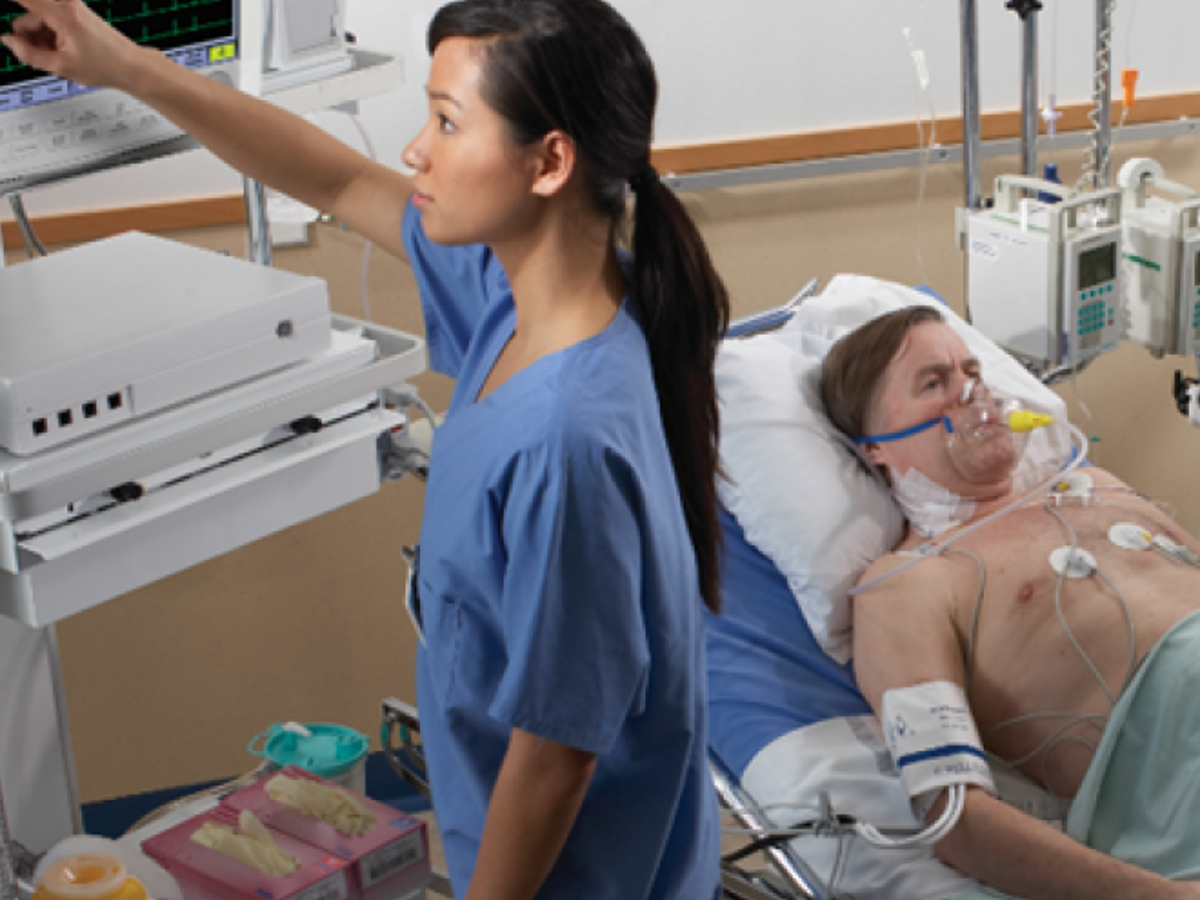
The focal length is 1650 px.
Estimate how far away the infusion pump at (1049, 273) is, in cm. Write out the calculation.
Opposite edges: (1041, 178), (1041, 371)
Real size ≈ 28.0 cm
Size in the image = 371 - 178 = 193 px
Depth = focal length × real size / size in the image = 1650 × 28.0 / 193 = 239.4 cm
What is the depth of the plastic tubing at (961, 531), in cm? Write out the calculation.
Opposite edges: (851, 598), (1093, 479)
Real size ≈ 37.9 cm
Size in the image = √((1093 - 851)² + (598 - 479)²) = 270 px
Depth = focal length × real size / size in the image = 1650 × 37.9 / 270 = 231.6 cm
